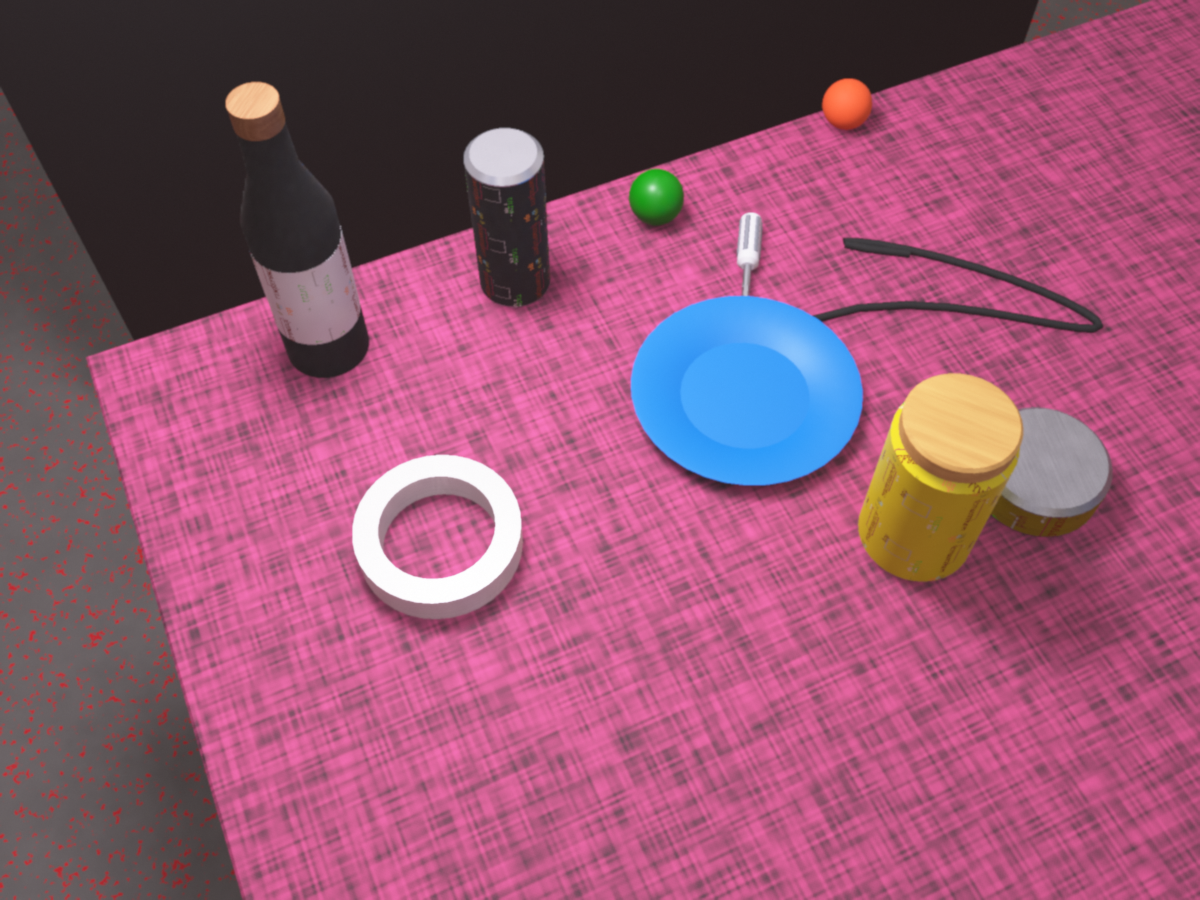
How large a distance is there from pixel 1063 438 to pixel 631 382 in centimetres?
29.1

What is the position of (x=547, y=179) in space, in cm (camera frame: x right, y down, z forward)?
(-6.3, -32.2, 148.1)

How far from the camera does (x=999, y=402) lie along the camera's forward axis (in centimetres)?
71.2

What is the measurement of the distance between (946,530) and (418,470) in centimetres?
33.8

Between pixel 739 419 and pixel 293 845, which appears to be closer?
pixel 293 845

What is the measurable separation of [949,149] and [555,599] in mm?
509

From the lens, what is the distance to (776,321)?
2.961ft

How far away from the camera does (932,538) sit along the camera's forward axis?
29.47 inches

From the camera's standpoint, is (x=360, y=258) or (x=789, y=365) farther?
(x=360, y=258)

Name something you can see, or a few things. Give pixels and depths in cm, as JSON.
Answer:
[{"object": "jar", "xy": [939, 476], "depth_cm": 69.9}, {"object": "screwdriver", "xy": [749, 247], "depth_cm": 93.4}]

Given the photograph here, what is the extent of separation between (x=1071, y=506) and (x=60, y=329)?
4.537ft

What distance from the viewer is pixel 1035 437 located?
82.0 centimetres

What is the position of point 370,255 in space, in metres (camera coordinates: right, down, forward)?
(-0.269, -0.228, 1.456)

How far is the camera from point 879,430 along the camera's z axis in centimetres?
86.5

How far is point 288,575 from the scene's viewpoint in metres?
0.807

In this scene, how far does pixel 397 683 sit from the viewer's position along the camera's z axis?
0.767m

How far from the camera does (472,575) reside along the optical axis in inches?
30.70

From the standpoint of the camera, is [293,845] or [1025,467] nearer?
[293,845]
